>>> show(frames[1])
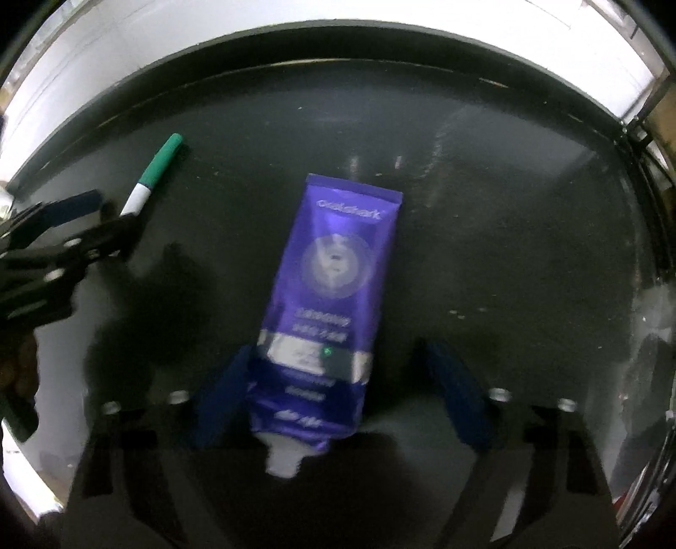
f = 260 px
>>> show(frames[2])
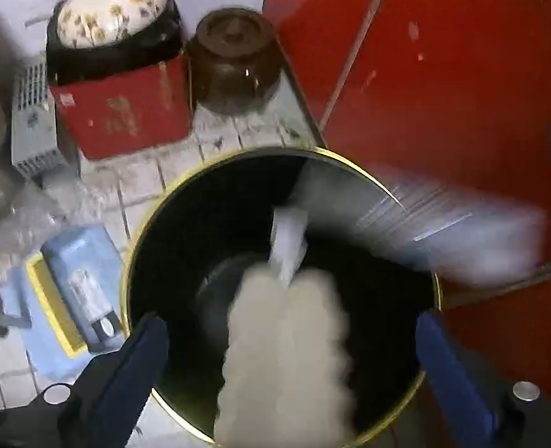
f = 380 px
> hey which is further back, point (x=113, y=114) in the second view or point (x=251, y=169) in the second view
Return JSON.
{"estimate": "point (x=113, y=114) in the second view"}
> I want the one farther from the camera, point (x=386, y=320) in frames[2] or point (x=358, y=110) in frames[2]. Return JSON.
{"estimate": "point (x=358, y=110) in frames[2]"}
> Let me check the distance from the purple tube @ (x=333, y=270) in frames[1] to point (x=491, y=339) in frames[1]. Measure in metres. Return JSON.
{"estimate_m": 0.092}
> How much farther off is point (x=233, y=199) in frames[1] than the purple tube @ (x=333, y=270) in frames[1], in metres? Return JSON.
{"estimate_m": 0.031}
